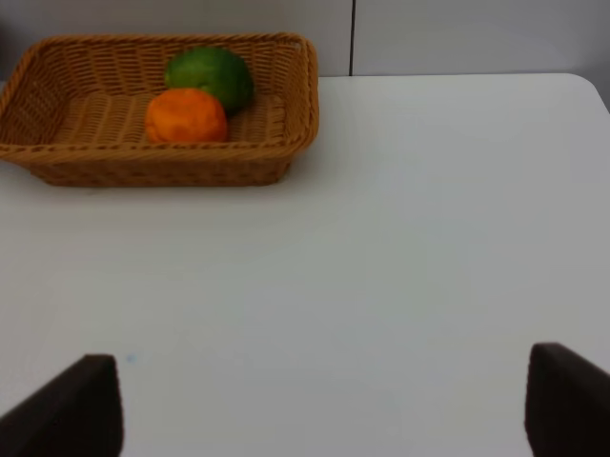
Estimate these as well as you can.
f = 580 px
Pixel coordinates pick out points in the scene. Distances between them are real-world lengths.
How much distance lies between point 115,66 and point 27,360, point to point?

348 mm

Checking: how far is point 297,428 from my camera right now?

396 mm

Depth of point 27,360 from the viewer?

431 mm

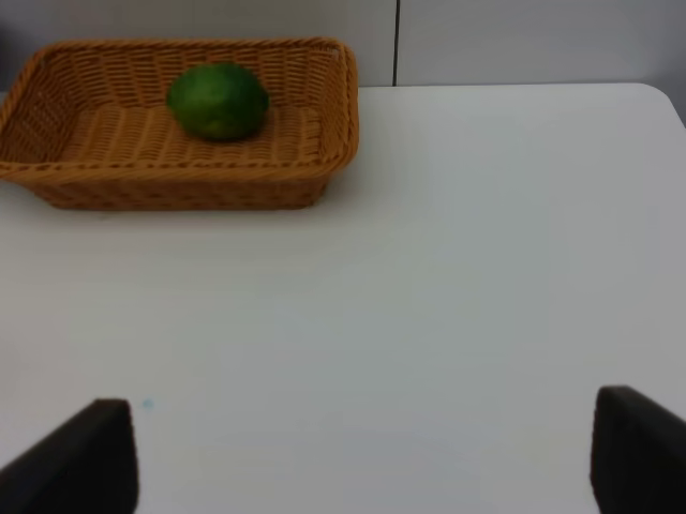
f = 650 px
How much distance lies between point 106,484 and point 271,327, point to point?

372 mm

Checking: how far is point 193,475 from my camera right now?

399 mm

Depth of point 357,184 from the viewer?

585 mm

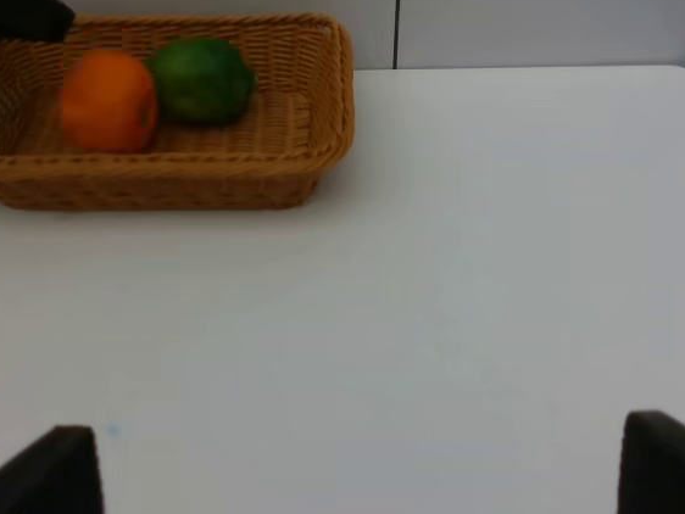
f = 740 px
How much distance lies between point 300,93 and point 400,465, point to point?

368 mm

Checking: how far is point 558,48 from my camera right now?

685 mm

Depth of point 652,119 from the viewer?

646 mm

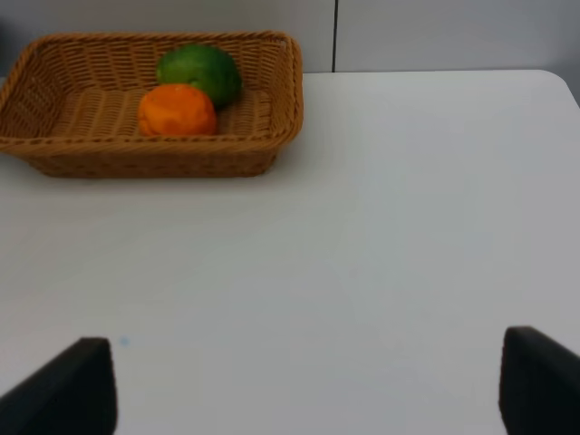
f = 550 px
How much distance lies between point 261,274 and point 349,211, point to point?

111 mm

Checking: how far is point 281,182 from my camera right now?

558 mm

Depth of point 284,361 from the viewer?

422 mm

